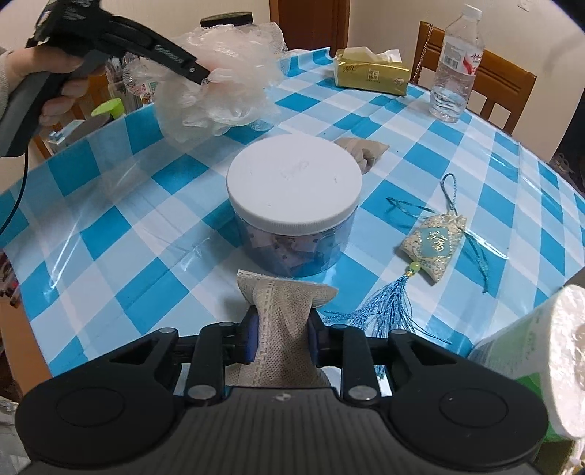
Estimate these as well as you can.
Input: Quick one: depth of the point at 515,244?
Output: 22.8 centimetres.
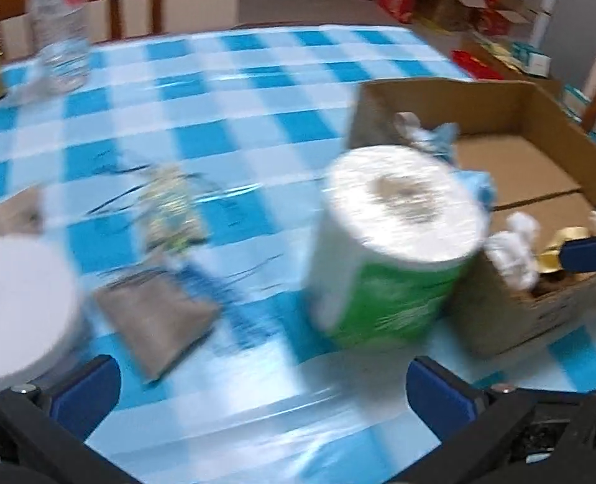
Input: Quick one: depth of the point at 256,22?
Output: 252.0 centimetres.
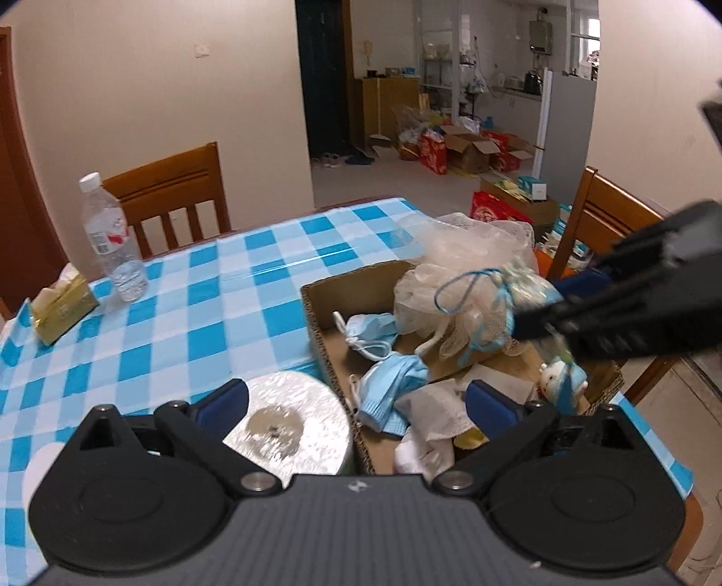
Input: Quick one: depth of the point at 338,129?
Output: 357.7 centimetres.
